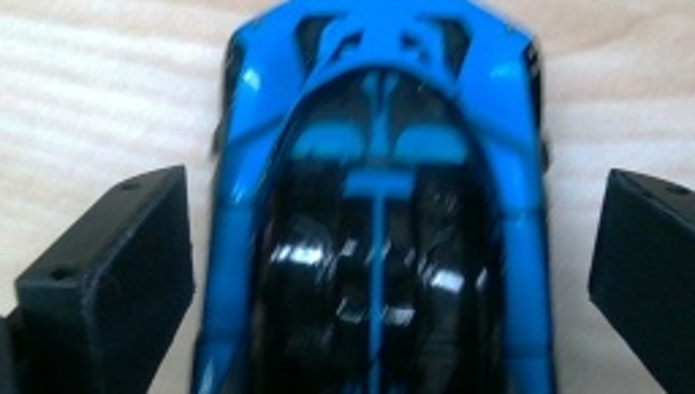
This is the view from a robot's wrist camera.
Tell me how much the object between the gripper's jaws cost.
I can't tell its price from the photo.
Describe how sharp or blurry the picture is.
Somewhat blurry and soft.
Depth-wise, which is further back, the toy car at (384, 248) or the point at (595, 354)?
point at (595, 354)
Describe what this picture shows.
A blue and black toy car sits on a light wood-grain surface between the two black jaws of a gripper.
